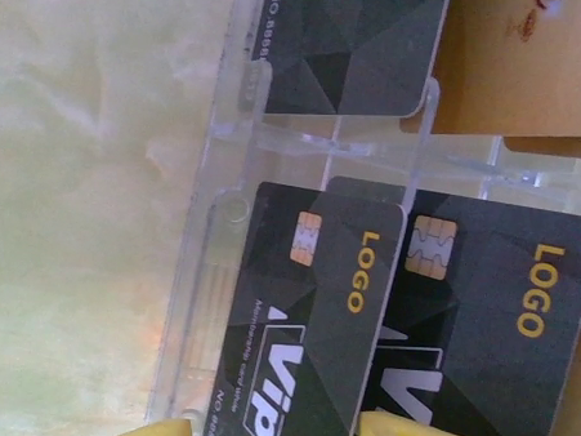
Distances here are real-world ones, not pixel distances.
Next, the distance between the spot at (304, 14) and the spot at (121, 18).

~45 millimetres

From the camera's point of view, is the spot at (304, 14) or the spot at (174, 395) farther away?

The spot at (174, 395)

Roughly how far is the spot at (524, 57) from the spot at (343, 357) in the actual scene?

~64 millimetres

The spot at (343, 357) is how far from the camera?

~92 millimetres

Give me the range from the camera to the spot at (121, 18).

~121 millimetres

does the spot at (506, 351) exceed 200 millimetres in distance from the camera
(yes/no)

No

